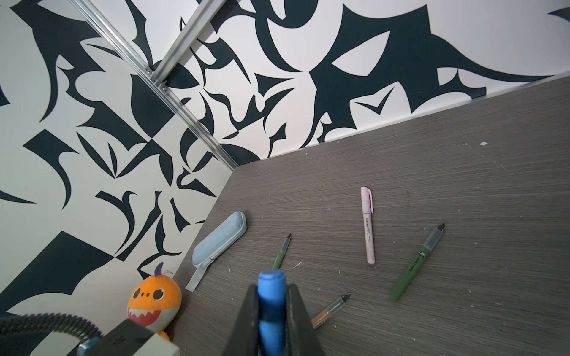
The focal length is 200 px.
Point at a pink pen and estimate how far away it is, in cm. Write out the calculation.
Pixel: (365, 192)
Opposite edges: (365, 187), (373, 264)
Apparent span = sqrt((373 - 365)^2 + (264 - 187)^2) = 77 px
Actual span: about 13.4 cm
Depth = focal length * actual span / apparent span = 200 * 13.4 / 77 = 34.8 cm
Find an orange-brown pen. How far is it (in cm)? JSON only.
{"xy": [331, 309], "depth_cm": 29.4}
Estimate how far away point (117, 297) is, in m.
0.562
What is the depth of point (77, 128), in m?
0.531
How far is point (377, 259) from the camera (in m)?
0.303
